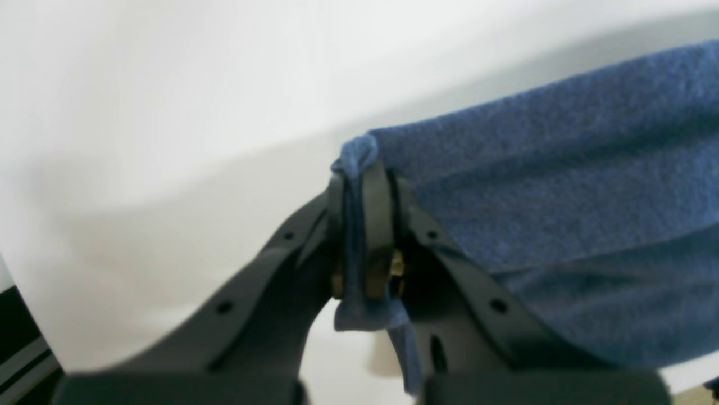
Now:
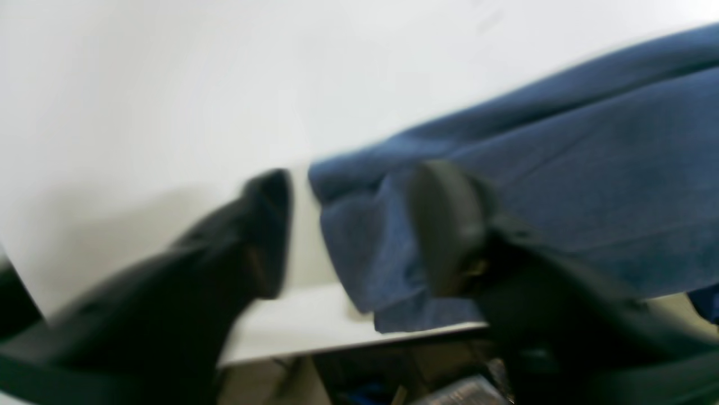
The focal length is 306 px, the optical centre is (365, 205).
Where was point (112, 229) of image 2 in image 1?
[145, 276]
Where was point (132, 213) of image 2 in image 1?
[168, 264]
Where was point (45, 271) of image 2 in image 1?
[68, 309]
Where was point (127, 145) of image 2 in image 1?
[172, 201]
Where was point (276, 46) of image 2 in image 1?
[336, 130]
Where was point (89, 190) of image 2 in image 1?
[127, 238]
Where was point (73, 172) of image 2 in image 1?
[112, 220]
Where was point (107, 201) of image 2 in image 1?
[144, 250]
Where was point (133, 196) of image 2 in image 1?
[172, 248]
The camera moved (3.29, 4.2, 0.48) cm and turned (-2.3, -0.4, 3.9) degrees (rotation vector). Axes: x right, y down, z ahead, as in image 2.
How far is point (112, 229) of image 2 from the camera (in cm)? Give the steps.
Match in image 1: (145, 276)
Lens distortion: small
Without the rotation = (145, 276) rotated by (2.3, 0.4, -3.9) degrees = (155, 277)
Shift in y = 277 − 229 = 48 px
Pixels from centre = 277 − 205 = 72 px
Depth = (focal length × move down − pixels from centre × move ahead) ÷ shift = (306 × 4.2 − 72 × 0.48) ÷ 48 = (1285.2 − 34.56) ÷ 48 = 1250.64 ÷ 48 = 26.1 cm
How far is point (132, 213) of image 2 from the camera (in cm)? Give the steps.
Match in image 1: (168, 264)
Lens distortion: small
Without the rotation = (168, 264) rotated by (2.3, 0.4, -3.9) degrees = (177, 264)
Shift in y = 264 − 213 = 51 px
Pixels from centre = 264 − 205 = 59 px
Depth = (focal length × move down − pixels from centre × move ahead) ÷ shift = (306 × 4.2 − 59 × 0.48) ÷ 51 = (1285.2 − 28.32) ÷ 51 = 1256.88 ÷ 51 = 24.6 cm
